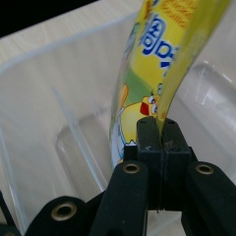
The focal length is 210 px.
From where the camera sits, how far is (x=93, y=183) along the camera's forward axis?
20.0 cm

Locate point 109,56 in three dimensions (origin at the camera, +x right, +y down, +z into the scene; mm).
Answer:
(-7, -56, 198)

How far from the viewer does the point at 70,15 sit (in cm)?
34.8

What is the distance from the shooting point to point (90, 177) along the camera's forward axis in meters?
0.204

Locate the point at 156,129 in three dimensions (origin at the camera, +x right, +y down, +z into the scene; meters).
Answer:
(0.017, 0.005, 0.091)

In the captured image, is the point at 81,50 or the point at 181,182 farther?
the point at 81,50

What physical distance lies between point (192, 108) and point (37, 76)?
6.28 inches

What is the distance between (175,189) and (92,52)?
144 millimetres

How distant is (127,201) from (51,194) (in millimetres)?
161

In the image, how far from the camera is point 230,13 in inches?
8.24

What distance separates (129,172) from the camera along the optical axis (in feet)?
0.227

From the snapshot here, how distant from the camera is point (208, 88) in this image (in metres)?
0.245

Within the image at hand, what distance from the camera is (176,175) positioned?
7.5cm

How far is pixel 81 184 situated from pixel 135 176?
0.481 feet

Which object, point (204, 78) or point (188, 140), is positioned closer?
point (188, 140)

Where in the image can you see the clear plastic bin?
[25, 103]

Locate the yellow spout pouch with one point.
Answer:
(156, 54)

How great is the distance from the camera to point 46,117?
0.207 m
